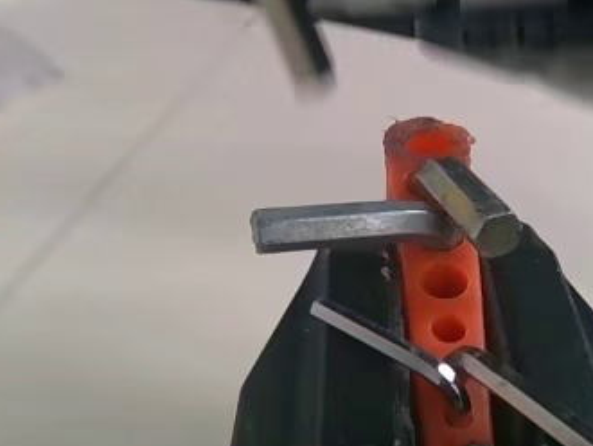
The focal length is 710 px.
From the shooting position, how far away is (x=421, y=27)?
0.110 m

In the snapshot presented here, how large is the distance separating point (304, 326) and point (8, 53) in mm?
389

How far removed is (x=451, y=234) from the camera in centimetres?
7.1

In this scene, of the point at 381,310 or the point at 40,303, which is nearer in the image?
the point at 381,310

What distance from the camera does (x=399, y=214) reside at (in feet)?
0.230

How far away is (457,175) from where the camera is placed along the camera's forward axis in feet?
0.234

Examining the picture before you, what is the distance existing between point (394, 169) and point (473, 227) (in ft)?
0.046

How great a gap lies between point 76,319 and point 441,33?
0.210m

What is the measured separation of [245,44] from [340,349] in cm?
50.2

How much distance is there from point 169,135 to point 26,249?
122 millimetres

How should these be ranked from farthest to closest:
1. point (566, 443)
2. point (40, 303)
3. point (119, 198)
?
point (119, 198), point (40, 303), point (566, 443)

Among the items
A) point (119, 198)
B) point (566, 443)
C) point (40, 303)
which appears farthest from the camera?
point (119, 198)

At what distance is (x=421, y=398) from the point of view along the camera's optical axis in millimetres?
63

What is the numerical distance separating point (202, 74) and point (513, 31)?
0.396m

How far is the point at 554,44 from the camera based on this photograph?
0.096 m

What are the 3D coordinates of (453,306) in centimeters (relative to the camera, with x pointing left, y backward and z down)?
(-1.5, -6.9, 0.8)

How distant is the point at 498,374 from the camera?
0.203 feet

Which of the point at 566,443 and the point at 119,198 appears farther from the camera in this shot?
the point at 119,198

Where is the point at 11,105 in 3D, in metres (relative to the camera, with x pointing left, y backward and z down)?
(0.159, -0.405, -0.066)

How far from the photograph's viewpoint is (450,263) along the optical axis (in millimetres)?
71

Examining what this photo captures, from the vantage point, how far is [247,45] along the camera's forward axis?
538mm

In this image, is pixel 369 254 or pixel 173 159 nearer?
pixel 369 254

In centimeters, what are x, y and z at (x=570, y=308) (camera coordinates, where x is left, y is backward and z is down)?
(-2.7, -6.8, 0.8)
